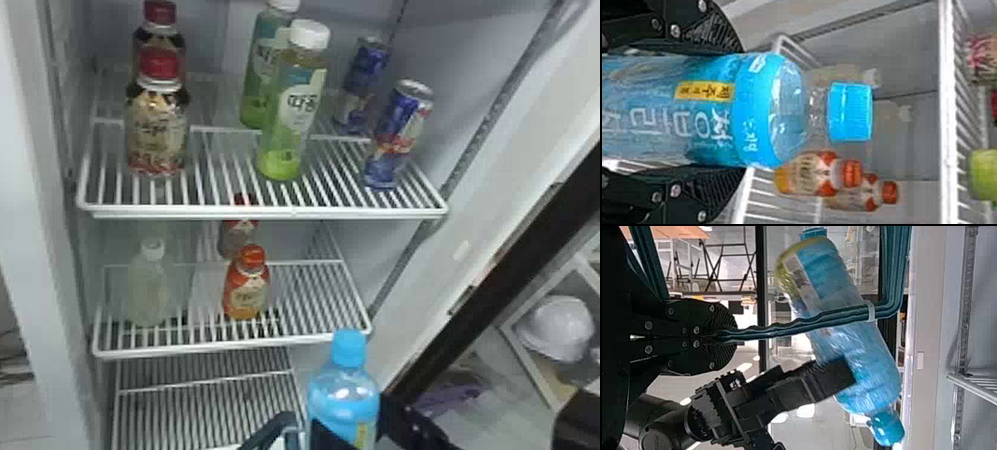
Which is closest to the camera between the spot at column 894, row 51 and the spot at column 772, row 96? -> It looks like the spot at column 772, row 96 is nearer.
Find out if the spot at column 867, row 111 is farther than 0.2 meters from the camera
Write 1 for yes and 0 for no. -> 0
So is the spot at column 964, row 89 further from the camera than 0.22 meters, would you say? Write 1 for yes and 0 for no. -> 1
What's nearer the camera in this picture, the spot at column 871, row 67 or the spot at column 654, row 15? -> The spot at column 654, row 15 is the nearer one.
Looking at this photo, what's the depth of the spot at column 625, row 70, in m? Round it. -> Somewhere near 0.19 meters.
